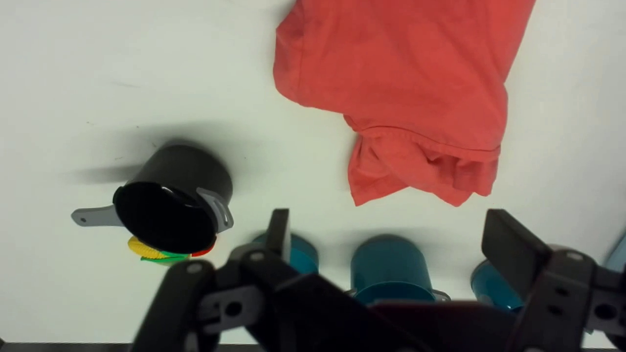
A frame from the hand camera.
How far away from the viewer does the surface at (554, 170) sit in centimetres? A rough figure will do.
approximately 43 centimeters

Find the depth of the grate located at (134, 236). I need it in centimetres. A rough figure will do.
no grate visible

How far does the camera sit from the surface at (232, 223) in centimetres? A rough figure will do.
approximately 41 centimeters

